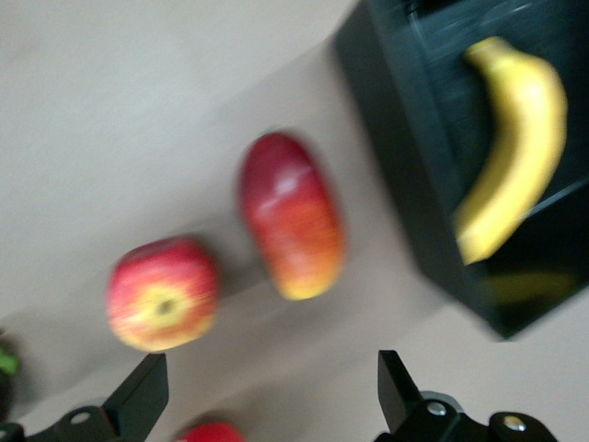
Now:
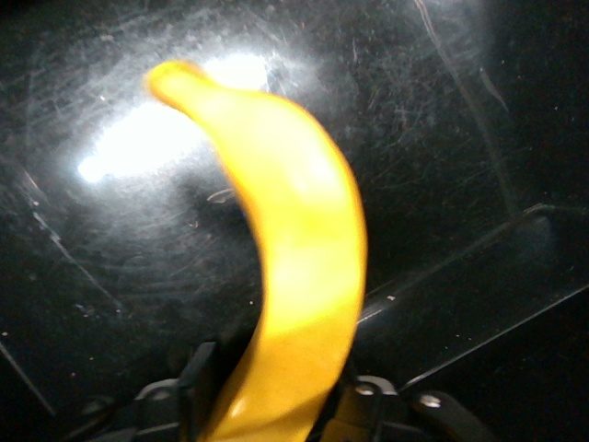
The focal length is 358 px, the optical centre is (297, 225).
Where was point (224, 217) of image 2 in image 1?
[482, 115]
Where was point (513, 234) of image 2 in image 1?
out of view
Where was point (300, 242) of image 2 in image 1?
[543, 116]
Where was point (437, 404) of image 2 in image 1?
on the gripper
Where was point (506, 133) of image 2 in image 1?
out of view
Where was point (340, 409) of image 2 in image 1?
on the gripper
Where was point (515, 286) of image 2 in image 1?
out of view
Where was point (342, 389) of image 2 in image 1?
on the gripper
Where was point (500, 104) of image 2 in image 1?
out of view
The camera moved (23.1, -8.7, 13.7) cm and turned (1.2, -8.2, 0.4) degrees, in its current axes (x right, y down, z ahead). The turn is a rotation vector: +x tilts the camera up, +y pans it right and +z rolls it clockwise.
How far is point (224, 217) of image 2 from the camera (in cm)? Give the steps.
Same point in image 1: (482, 115)
Lens distortion: small
Corrected for the turn = (482, 115) rotated by (-1.2, 8.2, -0.4) degrees = (550, 112)
Disparity in x = 550 - 224 = 326 px
Pixels from centre = 550 - 297 = 253 px
Depth = (focal length * move right - pixels from centre * move ahead) / disparity = (358 * 23.1 - 253 * 13.7) / 326 = (8269.8 - 3466.1) / 326 = 4803.7 / 326 = 14.7 cm
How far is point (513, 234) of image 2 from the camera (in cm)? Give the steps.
Same point in image 1: out of view, so can't triangulate
Depth: about 16.3 cm
